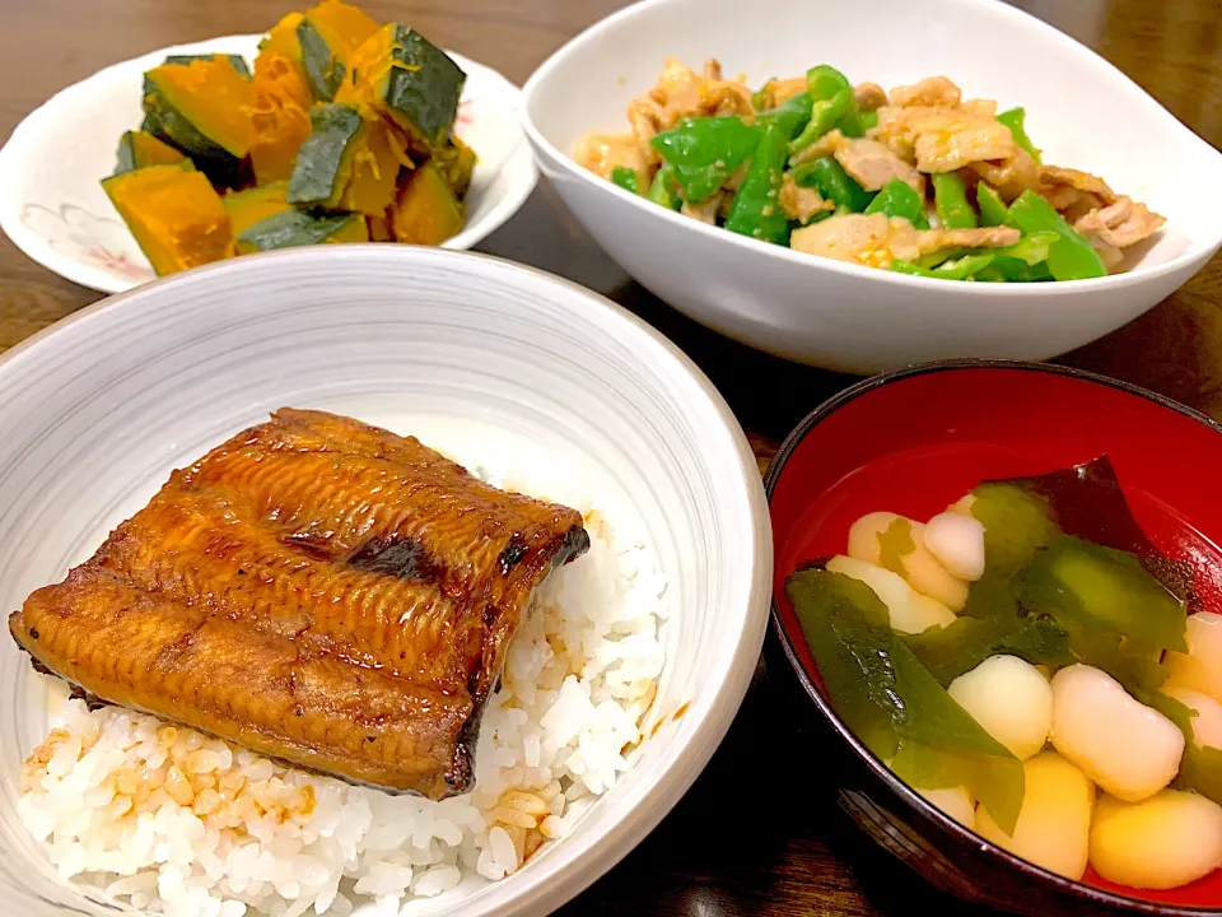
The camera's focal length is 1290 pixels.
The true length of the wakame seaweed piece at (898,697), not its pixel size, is 0.062 metres.
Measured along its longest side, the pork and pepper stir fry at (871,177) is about 0.146 metres.
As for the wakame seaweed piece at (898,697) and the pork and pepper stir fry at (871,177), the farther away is the pork and pepper stir fry.
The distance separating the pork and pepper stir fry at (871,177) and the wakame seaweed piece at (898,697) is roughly 0.142 metres.
